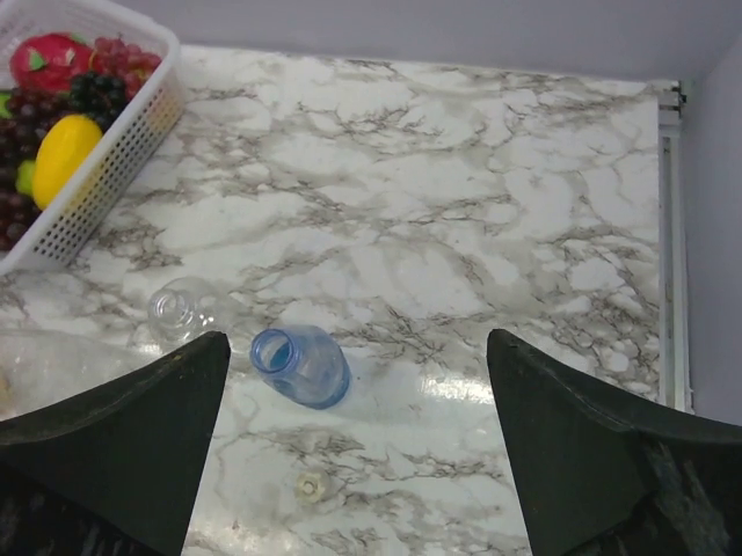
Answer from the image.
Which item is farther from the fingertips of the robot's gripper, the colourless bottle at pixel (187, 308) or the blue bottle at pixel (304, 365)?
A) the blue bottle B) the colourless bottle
B) the colourless bottle
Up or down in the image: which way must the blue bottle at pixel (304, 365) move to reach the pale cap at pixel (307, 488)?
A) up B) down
B) down
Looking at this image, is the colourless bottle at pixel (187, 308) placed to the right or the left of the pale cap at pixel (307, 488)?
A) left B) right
A) left
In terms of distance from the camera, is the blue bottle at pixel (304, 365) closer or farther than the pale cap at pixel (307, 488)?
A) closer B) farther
A) closer
